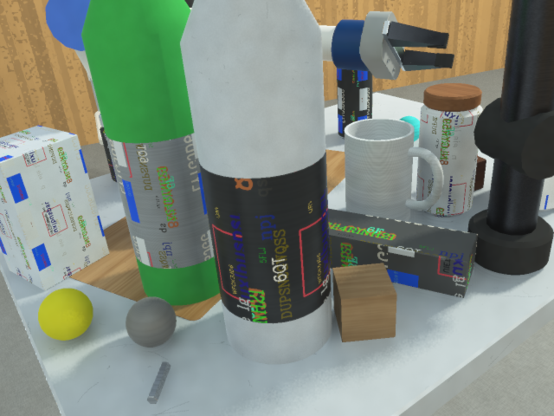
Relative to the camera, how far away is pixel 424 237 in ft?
1.51

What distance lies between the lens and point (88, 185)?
50.8cm

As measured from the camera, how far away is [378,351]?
1.283 feet

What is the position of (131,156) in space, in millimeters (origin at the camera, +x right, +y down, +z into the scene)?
(-113, -40, 396)

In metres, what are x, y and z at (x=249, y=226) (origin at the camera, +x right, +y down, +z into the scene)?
(-0.018, 0.012, 0.333)

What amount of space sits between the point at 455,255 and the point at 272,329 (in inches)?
6.75

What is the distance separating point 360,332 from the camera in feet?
1.31

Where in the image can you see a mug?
(385, 169)

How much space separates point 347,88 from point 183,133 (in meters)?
0.42

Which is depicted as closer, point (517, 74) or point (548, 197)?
point (517, 74)

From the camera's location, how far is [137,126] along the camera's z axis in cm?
38.2

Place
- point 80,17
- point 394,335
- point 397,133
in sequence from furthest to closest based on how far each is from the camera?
point 397,133
point 80,17
point 394,335

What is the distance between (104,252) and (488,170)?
0.48m

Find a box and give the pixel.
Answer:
[404,250]

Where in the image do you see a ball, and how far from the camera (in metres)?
(151, 321), 0.393 metres

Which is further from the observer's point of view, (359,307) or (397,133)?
(397,133)

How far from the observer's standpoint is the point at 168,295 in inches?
17.97

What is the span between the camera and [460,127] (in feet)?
1.67

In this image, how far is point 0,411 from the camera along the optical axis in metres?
1.35

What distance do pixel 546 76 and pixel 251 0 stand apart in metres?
0.25
